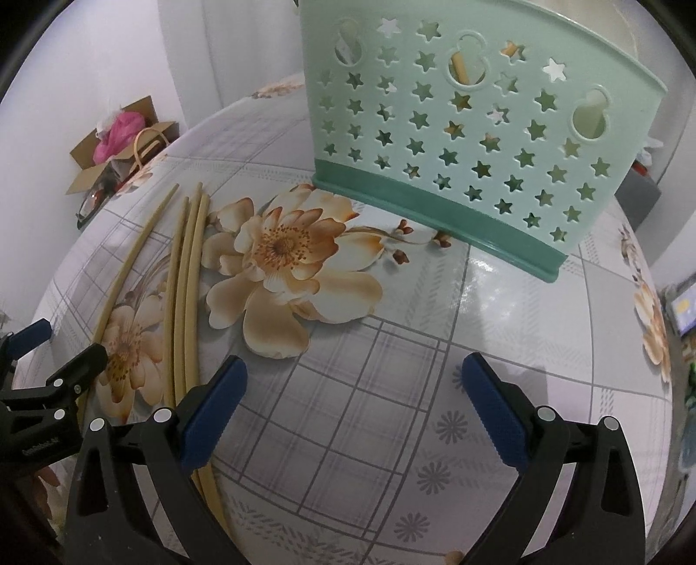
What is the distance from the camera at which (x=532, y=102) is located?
6.4 cm

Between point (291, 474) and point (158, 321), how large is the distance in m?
0.092

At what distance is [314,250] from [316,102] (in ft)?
0.255

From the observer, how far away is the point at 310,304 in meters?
0.108

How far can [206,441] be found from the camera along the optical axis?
6.2cm

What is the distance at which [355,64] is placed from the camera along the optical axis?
86 millimetres

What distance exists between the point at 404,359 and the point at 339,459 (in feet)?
0.143

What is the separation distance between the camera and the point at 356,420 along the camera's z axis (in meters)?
0.084

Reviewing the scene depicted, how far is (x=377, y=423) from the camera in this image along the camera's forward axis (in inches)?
3.27

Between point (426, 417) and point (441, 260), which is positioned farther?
point (441, 260)

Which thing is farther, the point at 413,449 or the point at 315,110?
the point at 315,110

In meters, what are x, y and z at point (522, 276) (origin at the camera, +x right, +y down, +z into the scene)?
(0.083, -0.005, 0.115)

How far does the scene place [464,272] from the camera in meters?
0.117

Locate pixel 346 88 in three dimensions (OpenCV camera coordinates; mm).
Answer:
(-4, -92, 99)

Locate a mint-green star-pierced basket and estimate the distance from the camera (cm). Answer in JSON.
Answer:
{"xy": [457, 131], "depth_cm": 9.2}

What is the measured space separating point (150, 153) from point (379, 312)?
3.427 ft

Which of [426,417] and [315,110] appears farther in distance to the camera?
[315,110]

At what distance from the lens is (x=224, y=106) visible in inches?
33.02
